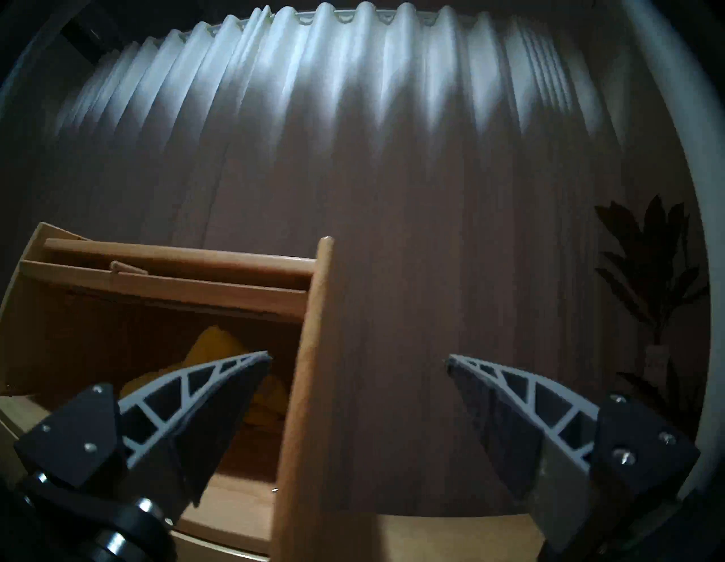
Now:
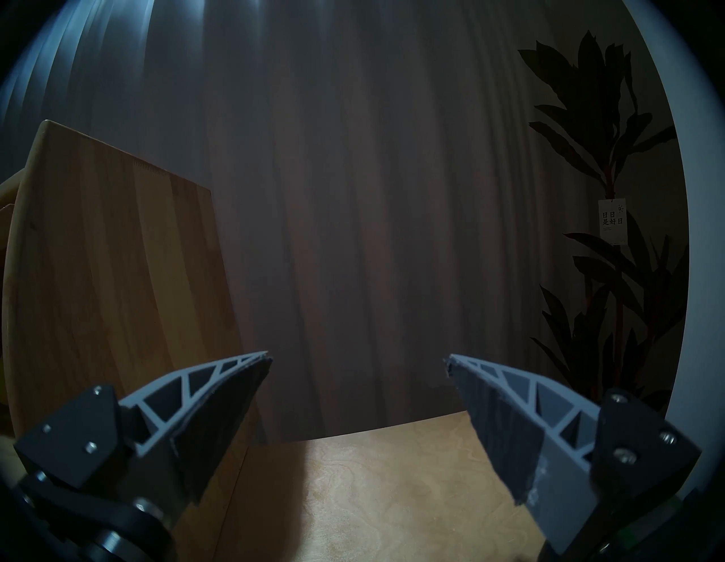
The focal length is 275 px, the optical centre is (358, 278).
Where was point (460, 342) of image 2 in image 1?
hidden
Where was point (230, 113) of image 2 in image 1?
[342, 212]
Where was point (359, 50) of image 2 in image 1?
[457, 184]
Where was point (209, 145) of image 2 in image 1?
[320, 232]
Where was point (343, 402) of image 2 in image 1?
[374, 495]
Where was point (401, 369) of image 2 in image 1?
[440, 477]
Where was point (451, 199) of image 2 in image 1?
[516, 323]
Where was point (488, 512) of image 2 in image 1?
out of view
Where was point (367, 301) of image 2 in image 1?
[423, 401]
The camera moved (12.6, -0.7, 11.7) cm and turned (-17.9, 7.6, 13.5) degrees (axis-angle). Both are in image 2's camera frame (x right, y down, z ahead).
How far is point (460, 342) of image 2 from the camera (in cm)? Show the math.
Match in image 1: hidden, so can't triangulate
Depth by eye ≈ 99.4 cm
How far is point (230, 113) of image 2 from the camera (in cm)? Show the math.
Match in image 1: (342, 212)
Lens distortion: too large to triangulate
Depth by eye ≈ 85.2 cm
